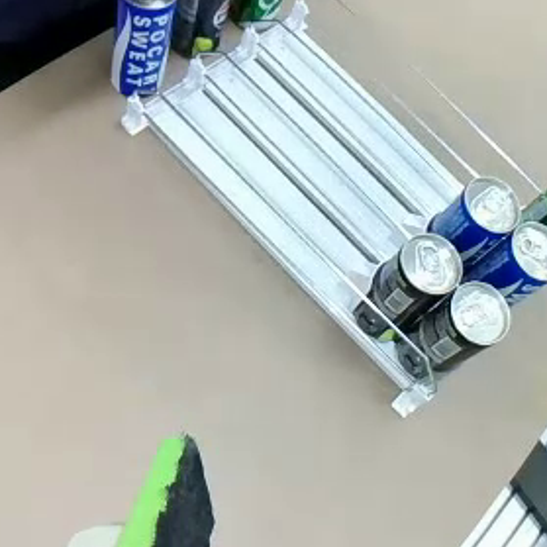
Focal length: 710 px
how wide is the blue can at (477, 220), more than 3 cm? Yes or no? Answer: yes
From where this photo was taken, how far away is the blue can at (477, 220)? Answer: 21.8 in
